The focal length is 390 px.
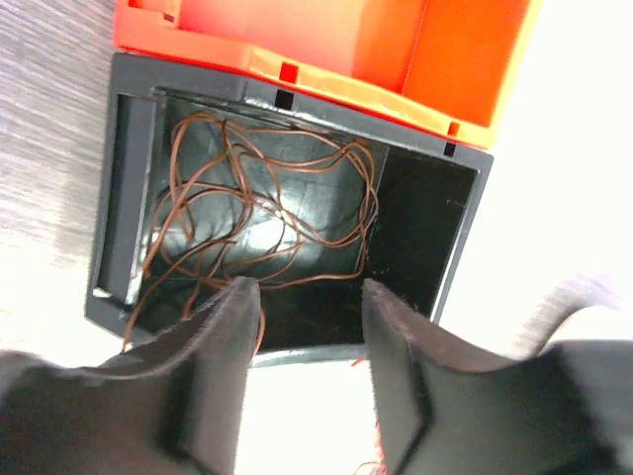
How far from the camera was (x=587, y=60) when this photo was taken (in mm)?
335

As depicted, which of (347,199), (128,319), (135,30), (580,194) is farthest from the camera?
(580,194)

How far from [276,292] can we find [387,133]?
119 mm

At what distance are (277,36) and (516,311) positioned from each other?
35.4 cm

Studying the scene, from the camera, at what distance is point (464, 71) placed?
0.21m

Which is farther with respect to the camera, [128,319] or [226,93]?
[128,319]

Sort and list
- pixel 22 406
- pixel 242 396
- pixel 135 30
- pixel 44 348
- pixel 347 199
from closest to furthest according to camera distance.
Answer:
1. pixel 22 406
2. pixel 242 396
3. pixel 135 30
4. pixel 44 348
5. pixel 347 199

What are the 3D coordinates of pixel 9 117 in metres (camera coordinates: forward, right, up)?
(0.167, -0.134, 0.053)

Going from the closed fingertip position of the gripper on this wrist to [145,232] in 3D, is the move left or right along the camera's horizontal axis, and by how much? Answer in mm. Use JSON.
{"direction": "left", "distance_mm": 70}

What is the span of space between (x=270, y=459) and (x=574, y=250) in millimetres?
375

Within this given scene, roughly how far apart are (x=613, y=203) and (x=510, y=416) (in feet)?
1.62

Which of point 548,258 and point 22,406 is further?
point 548,258

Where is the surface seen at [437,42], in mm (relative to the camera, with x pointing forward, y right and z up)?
(223, 70, 115)

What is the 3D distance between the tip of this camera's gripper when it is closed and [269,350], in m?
0.05

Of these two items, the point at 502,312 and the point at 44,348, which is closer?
the point at 44,348

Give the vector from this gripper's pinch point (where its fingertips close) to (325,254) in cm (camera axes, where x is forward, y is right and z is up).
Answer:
(11.3, 0.9, 0.8)

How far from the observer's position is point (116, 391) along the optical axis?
0.05m

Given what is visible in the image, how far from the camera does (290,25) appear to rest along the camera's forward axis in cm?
20.7

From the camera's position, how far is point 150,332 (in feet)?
0.55

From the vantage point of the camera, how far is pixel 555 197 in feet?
1.23

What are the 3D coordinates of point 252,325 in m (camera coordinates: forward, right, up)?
(0.147, -0.024, -0.032)

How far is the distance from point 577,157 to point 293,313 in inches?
12.95

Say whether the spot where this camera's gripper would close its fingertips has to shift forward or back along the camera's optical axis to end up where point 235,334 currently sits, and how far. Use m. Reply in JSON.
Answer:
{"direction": "back", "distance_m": 0.036}

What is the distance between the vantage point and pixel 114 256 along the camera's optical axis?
17.0cm

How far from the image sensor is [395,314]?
10.4cm

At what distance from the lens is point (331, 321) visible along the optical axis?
21.9 cm

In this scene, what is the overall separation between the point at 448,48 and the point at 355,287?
0.16m
